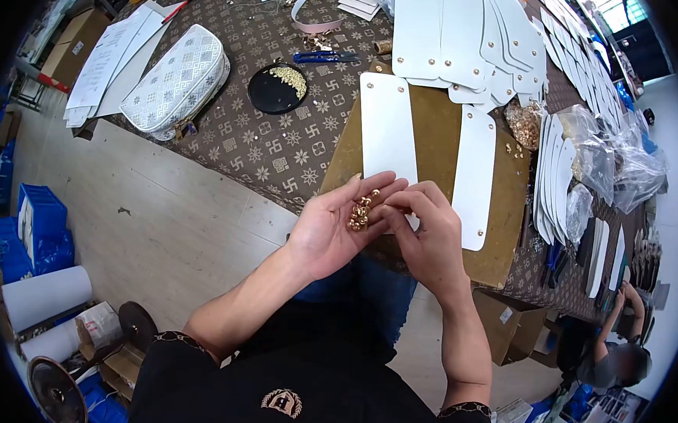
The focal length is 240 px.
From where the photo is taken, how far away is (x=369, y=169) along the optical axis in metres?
0.35

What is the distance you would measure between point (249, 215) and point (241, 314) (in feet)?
2.69

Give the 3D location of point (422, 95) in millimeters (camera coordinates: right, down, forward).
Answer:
(149, -209, 367)

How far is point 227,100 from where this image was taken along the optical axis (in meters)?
0.34

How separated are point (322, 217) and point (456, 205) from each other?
0.24 meters

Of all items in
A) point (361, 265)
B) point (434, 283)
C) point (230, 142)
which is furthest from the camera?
point (361, 265)

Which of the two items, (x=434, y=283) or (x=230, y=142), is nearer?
(x=434, y=283)

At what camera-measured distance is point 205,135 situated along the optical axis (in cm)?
33.4

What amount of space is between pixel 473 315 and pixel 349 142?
0.31 m

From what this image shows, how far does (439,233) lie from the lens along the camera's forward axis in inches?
9.31

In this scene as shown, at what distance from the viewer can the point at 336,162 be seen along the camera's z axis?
0.35 meters

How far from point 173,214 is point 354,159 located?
3.588ft

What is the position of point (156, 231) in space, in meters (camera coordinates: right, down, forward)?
(-0.971, 0.104, 0.975)

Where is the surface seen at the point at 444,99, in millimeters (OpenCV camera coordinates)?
(195, -208, 373)

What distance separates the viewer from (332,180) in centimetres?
34.4

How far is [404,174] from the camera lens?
353 millimetres

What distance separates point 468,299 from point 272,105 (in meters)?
0.40

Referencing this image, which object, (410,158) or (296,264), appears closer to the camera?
(296,264)

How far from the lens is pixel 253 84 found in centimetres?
33.7

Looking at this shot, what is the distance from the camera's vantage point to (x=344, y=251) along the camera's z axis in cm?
28.7

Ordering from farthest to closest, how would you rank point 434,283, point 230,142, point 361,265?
point 361,265 → point 230,142 → point 434,283

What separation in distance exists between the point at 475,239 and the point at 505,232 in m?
0.08

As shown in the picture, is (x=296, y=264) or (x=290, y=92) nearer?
(x=296, y=264)
